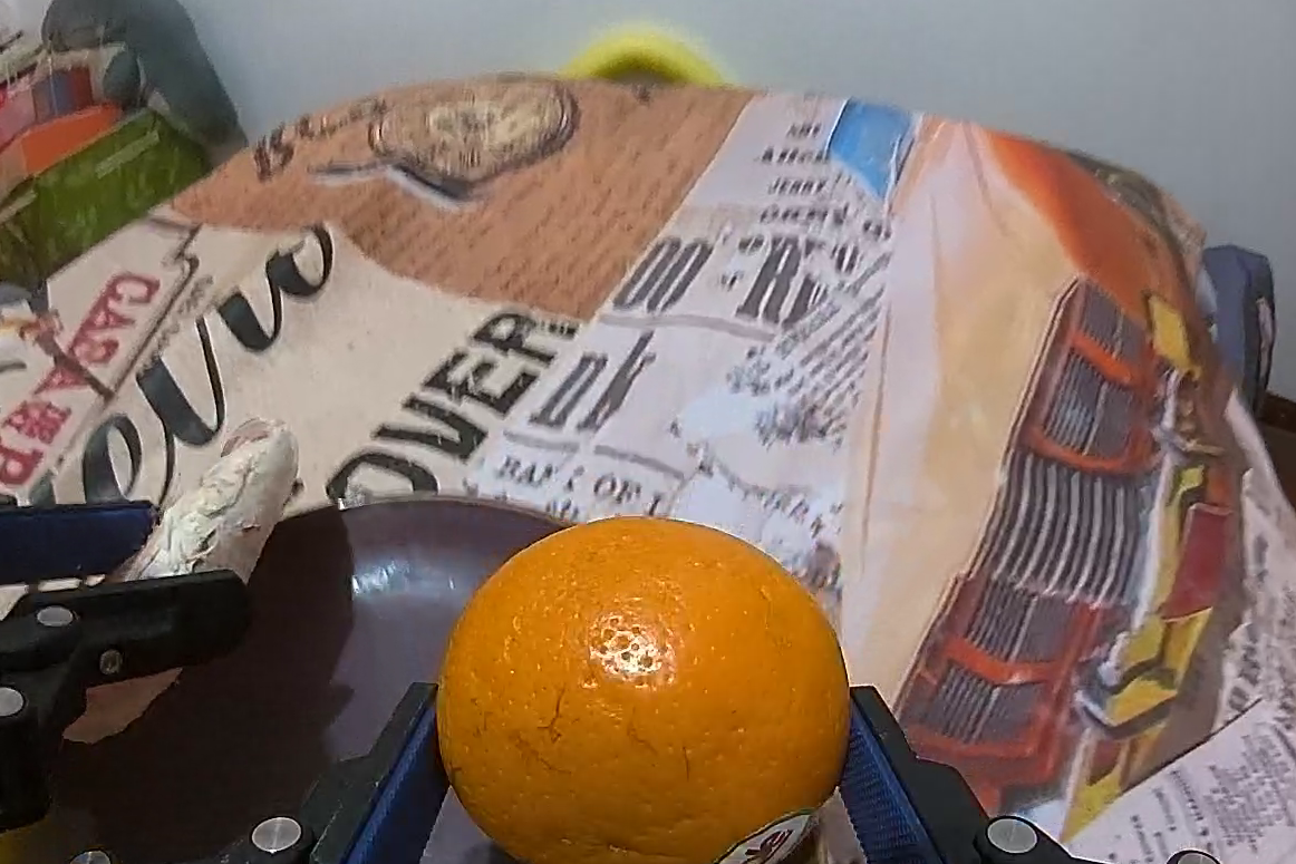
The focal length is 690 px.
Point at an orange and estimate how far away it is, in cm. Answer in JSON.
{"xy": [642, 704], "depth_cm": 8.5}
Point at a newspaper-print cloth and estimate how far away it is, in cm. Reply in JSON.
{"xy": [915, 356], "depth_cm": 23.4}
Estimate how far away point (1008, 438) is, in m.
0.209
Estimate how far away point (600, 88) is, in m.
0.402
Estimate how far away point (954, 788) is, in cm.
8.1
